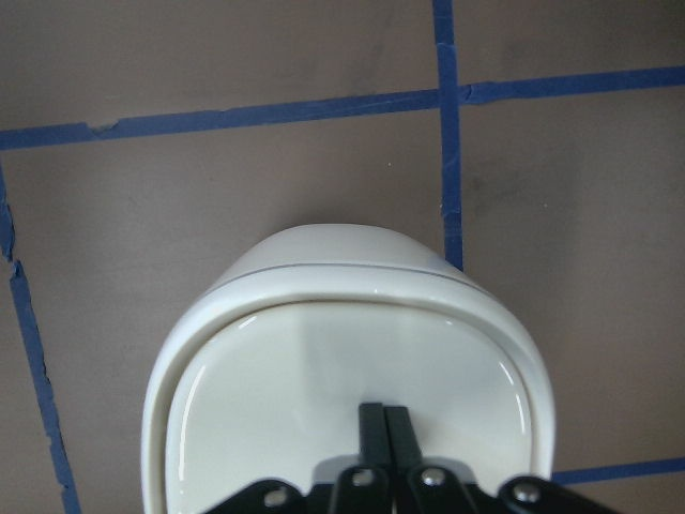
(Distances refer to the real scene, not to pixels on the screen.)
The spot at (423, 212) from the spot at (122, 316), distance?

~17.9 cm

What distance is there between the spot at (140, 335) and the spot at (160, 267)?

~4.3 cm

What's the z-distance of the spot at (667, 115) from the camera?

~26.5 cm

Along the viewing direction, how far away is the spot at (423, 212)?

~27.2 cm

